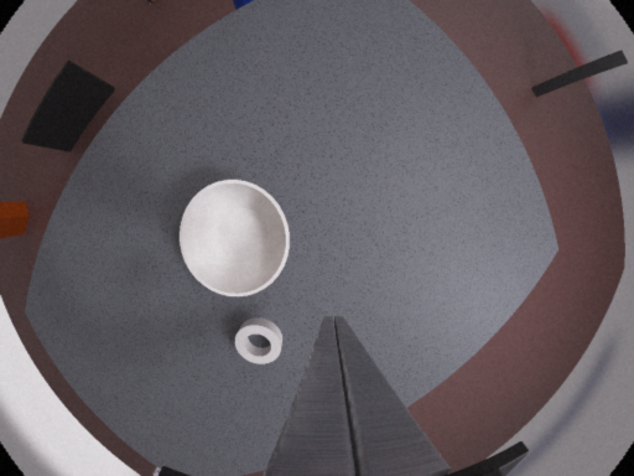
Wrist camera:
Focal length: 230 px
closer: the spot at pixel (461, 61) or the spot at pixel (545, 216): the spot at pixel (461, 61)
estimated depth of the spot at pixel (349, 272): 25.7 cm
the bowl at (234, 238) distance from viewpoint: 24.2 cm
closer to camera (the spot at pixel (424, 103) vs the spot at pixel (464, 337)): the spot at pixel (424, 103)
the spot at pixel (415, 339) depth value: 27.4 cm
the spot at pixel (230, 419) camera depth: 27.8 cm
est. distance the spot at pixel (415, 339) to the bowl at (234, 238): 26.0 cm
